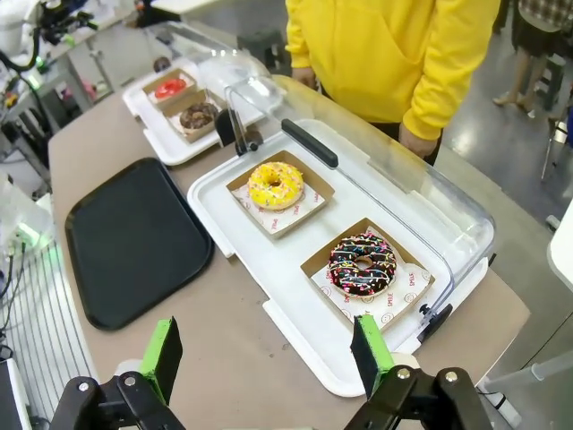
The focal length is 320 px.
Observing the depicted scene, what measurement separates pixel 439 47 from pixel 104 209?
2.356 feet

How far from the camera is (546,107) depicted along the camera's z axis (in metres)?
1.89

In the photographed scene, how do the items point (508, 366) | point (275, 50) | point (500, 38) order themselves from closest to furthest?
point (508, 366)
point (275, 50)
point (500, 38)

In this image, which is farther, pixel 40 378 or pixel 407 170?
pixel 40 378

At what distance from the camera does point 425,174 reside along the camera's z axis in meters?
0.34

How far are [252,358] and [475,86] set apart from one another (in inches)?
103.91

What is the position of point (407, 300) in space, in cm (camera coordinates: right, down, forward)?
(16.3, 10.6, 40.8)

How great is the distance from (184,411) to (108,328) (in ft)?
0.62

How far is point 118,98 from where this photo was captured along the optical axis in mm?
907

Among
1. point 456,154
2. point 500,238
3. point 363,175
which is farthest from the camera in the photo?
point 456,154

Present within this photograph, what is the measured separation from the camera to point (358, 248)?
0.44 meters

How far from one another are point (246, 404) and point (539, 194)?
1.92 metres

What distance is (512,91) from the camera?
189.2cm

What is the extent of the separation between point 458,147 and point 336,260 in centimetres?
174.5

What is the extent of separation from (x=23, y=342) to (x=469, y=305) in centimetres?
94.9

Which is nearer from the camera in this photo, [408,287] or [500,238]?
[408,287]

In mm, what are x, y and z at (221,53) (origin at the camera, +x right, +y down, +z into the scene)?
(-128, -329, 568)

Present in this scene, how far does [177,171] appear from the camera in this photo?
64.1 centimetres

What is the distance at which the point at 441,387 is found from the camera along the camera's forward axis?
0.295 ft

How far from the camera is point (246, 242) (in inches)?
20.18

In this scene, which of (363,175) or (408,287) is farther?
(408,287)

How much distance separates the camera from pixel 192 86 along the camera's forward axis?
31.20 inches

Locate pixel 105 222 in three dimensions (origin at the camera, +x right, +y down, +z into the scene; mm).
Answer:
(-374, 2, 596)
